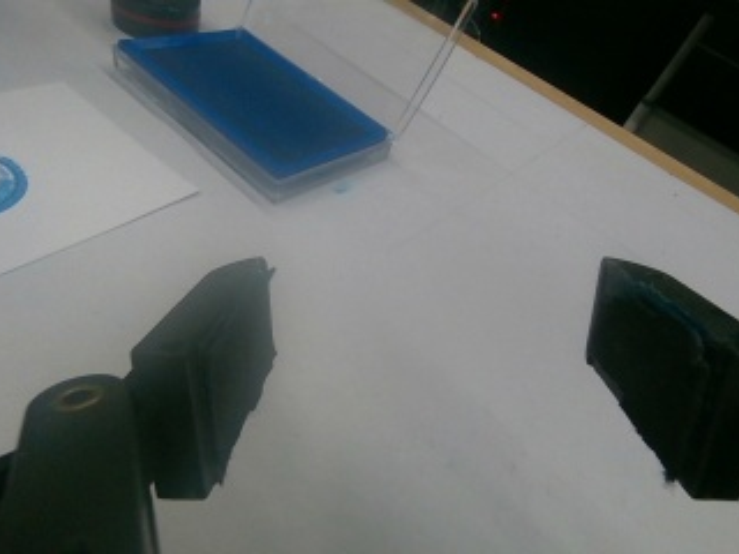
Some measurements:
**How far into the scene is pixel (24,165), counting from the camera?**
0.217 m from the camera.

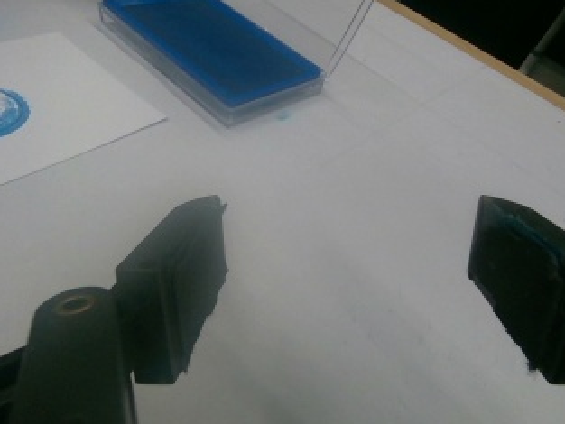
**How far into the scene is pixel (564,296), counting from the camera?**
0.064 m from the camera.

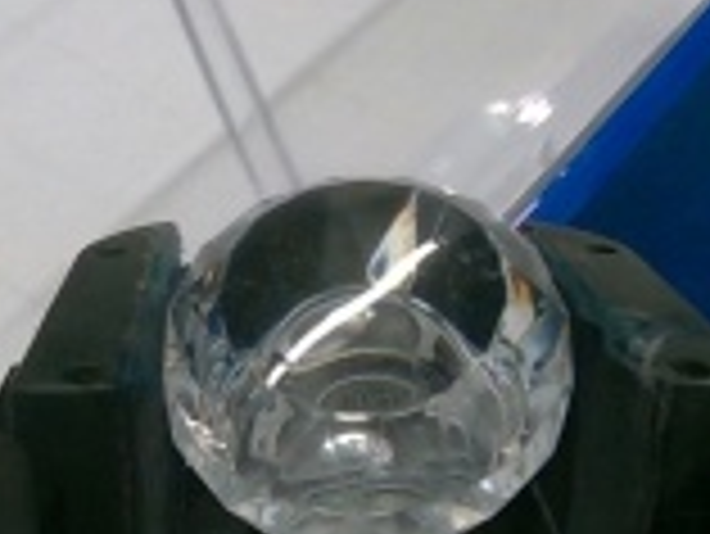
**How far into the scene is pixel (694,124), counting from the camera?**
0.221 m from the camera.

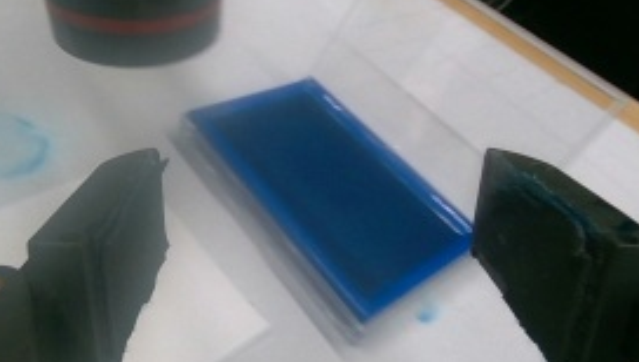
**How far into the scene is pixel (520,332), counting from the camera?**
0.234 m from the camera.

